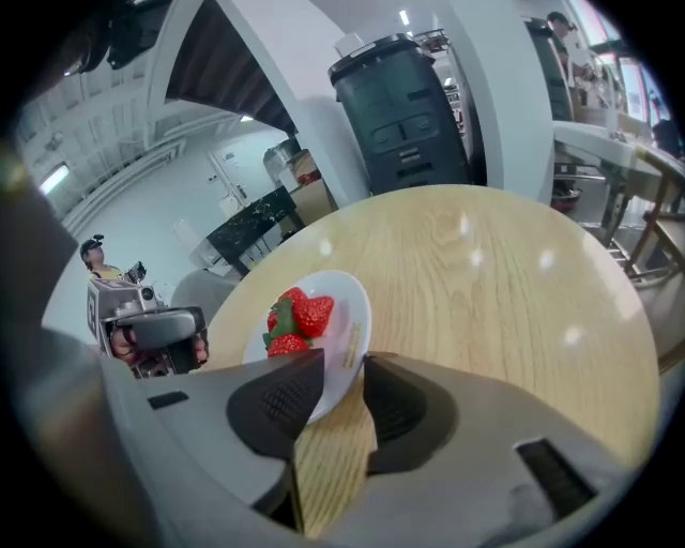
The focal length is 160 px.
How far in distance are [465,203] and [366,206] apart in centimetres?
19.5

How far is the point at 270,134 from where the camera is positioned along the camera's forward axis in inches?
117.54

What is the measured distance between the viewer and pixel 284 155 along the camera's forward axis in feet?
5.279

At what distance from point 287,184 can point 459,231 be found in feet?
5.576

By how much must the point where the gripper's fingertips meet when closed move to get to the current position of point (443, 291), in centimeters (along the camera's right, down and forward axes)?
(8.4, -3.8, 0.5)

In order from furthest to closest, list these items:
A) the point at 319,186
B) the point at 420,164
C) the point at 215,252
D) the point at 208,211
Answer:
the point at 208,211 > the point at 319,186 > the point at 420,164 > the point at 215,252

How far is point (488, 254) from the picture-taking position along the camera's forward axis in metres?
0.113

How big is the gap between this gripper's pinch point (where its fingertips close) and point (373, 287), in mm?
68

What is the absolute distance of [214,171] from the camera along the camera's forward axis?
2.333 metres

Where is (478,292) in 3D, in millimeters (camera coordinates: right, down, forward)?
(98, 15, 96)

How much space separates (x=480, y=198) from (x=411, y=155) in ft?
2.403

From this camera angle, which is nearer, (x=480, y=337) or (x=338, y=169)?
(x=480, y=337)

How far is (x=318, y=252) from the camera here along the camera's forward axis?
262mm

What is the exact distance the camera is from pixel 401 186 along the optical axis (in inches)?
32.81

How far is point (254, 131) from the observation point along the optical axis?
2.723 meters

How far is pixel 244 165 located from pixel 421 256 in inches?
159.81

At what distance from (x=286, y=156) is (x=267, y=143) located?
243.2 cm

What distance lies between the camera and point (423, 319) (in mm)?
104

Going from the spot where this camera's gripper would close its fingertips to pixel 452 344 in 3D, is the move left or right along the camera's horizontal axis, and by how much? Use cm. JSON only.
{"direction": "right", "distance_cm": 7.3}

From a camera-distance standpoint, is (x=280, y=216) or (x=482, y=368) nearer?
(x=482, y=368)

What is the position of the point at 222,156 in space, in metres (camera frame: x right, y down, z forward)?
(-2.371, -2.280, 2.371)

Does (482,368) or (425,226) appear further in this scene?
(425,226)

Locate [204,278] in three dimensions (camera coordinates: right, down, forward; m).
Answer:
(-0.589, 0.029, 0.577)

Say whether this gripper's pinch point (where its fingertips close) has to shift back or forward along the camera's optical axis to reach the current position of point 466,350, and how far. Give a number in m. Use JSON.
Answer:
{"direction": "back", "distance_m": 0.031}

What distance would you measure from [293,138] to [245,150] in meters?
2.129

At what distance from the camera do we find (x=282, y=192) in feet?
2.547

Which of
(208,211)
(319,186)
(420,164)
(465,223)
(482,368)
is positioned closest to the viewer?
(482,368)
